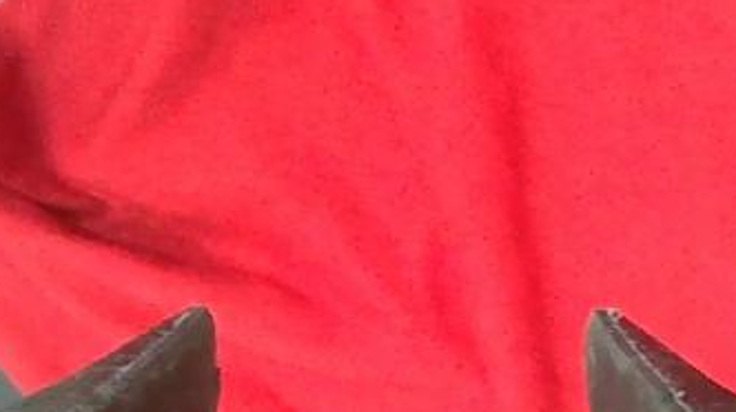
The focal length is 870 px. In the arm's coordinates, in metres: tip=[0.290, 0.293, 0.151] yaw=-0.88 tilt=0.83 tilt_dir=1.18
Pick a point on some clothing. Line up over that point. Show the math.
Clothing: at (428, 29)
Where the gripper would land: (615, 219)
Gap right in the picture ≈ -0.059 m
Gap up in the picture ≈ 0.057 m
Picture right, in the arm's axes = (cos(yaw), sin(yaw)) = (cos(-0.88), sin(-0.88)) = (0.637, -0.771)
Picture up, in the arm's axes = (-sin(yaw), cos(yaw)) = (0.771, 0.637)
Move = gap right · picture right + gap up · picture up = -0.059 · (0.637, -0.771) + 0.057 · (0.771, 0.637) = (0.006, 0.082) m
New position = tip + move = (0.290, 0.293) + (0.006, 0.082) = (0.296, 0.375) m
Length of the move = √(0.006² + 0.082²) = 0.082 m
Lined up before moving (within 0.02 m)? 0.082 ≥ 0.02, so no
